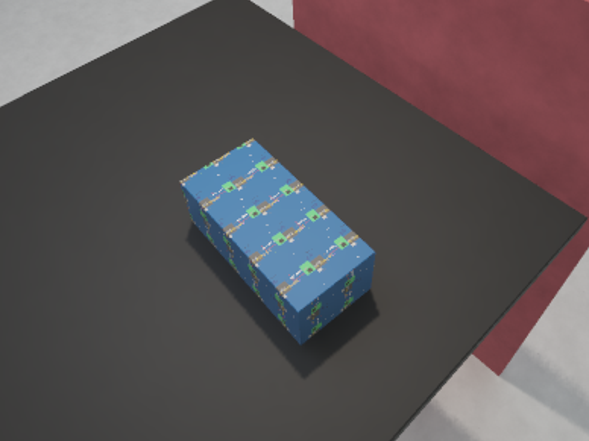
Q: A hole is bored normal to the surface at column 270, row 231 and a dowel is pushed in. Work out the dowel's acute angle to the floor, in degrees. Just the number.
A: 90
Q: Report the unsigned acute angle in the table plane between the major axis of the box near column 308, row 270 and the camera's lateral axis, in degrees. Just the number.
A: 51
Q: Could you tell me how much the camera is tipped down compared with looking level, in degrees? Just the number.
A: 55
